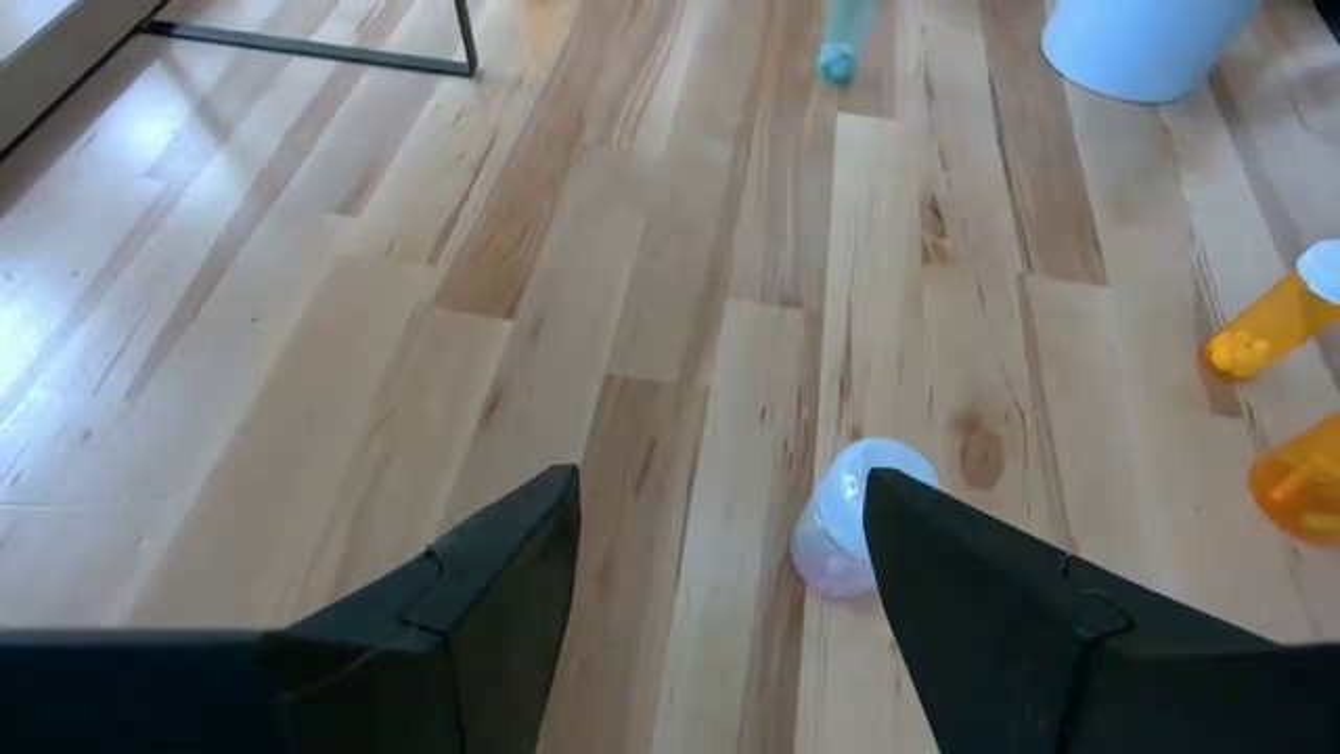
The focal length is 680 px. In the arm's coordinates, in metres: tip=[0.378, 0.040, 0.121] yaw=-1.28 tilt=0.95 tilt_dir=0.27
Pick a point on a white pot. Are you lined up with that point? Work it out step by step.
White pot: at (1137, 49)
Going straight down, the gripper lands at: (697, 672)
Gap right in the image: about 0.248 m
Gap up in the image: about 0.316 m
Image right, in the arm's axes = (cos(yaw), sin(yaw)) = (cos(-1.28), sin(-1.28)) = (0.287, -0.958)
Image up, in the arm's axes = (-sin(yaw), cos(yaw)) = (0.958, 0.287)
Move = gap right * image right + gap up * image up = 0.248 * (0.287, -0.958) + 0.316 * (0.958, 0.287) = (0.374, -0.147) m
Target = tip + move = (0.378, 0.040) + (0.374, -0.147) = (0.752, -0.107) m
Length of the move = sqrt(0.374^2 + (-0.147)^2) = 0.402 m
Lined up (within 0.02 m)? 0.402 >= 0.02, so no
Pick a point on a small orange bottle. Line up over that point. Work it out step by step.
Small orange bottle: at (1294, 311)
Going straight down, the gripper lands at: (697, 672)
Gap right in the image: about 0.229 m
Gap up in the image: about 0.121 m
Image right, in the arm's axes = (cos(yaw), sin(yaw)) = (cos(-1.28), sin(-1.28)) = (0.287, -0.958)
Image up, in the arm's axes = (-sin(yaw), cos(yaw)) = (0.958, 0.287)
Move = gap right * image right + gap up * image up = 0.229 * (0.287, -0.958) + 0.121 * (0.958, 0.287) = (0.182, -0.185) m
Target = tip + move = (0.378, 0.040) + (0.182, -0.185) = (0.560, -0.145) m
Length of the move = sqrt(0.182^2 + (-0.185)^2) = 0.260 m
Already lined up (within 0.02 m)? 0.260 >= 0.02, so no
